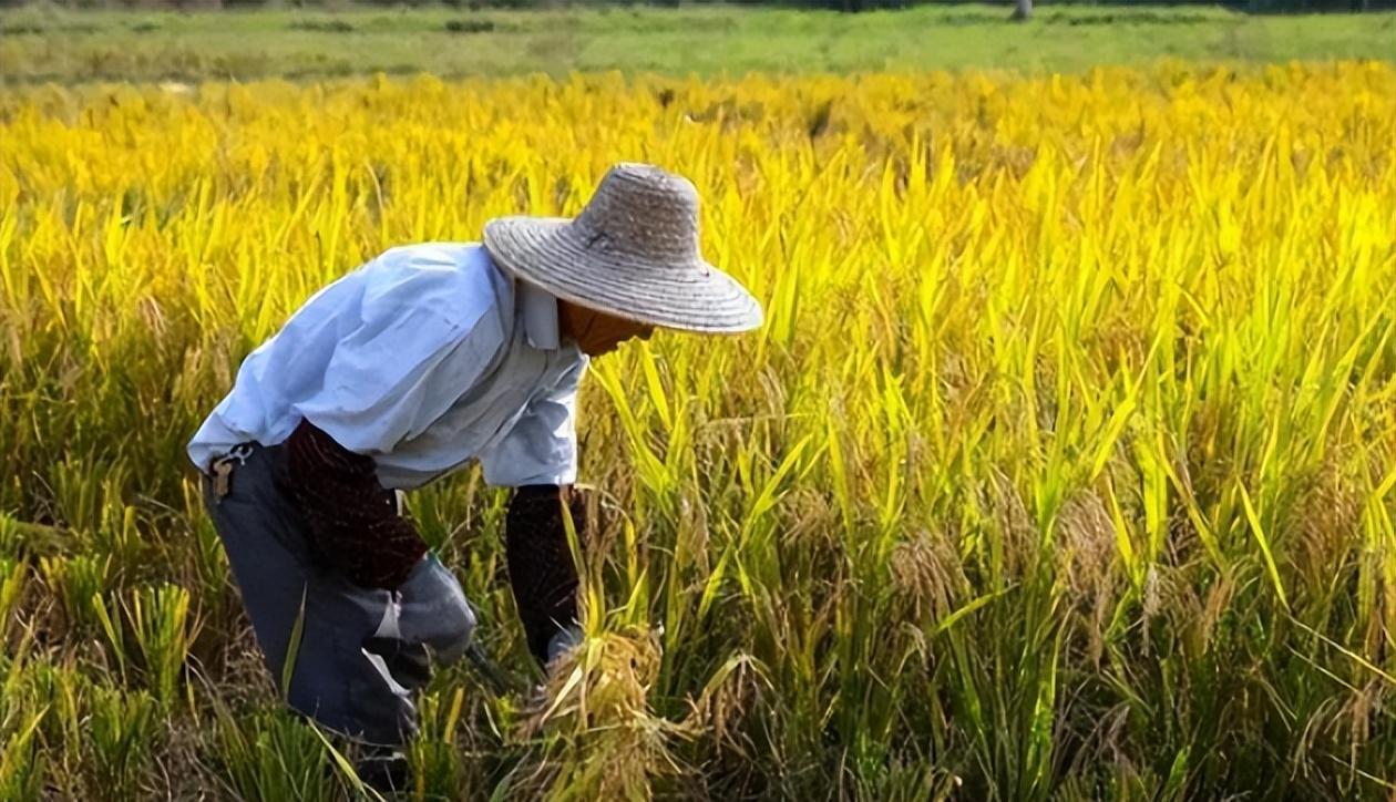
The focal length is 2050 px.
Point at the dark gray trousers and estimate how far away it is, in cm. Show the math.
Location: (332, 612)
Edge pixels: (209, 477), (417, 726)
Span in the image = sqrt((417 - 209)^2 + (726 - 477)^2) = 324 px
Physical span: about 54.7 cm
Distance = focal length * physical span / span in the image = 2050 * 54.7 / 324 = 346.1 cm
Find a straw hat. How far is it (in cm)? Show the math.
Location: (627, 256)
Edge pixels: (488, 222), (756, 300)
Span in the image = sqrt((756 - 488)^2 + (300 - 222)^2) = 279 px
Physical span: about 44.0 cm
Distance = focal length * physical span / span in the image = 2050 * 44.0 / 279 = 323.3 cm
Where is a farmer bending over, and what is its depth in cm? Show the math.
Location: (428, 420)
Edge pixels: (264, 650), (658, 168)
Span in the image = sqrt((658 - 264)^2 + (650 - 168)^2) = 623 px
Physical span: about 102.3 cm
Distance = focal length * physical span / span in the image = 2050 * 102.3 / 623 = 336.6 cm
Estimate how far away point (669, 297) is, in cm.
316.4
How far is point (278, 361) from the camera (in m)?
3.45
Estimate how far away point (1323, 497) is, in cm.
337.8
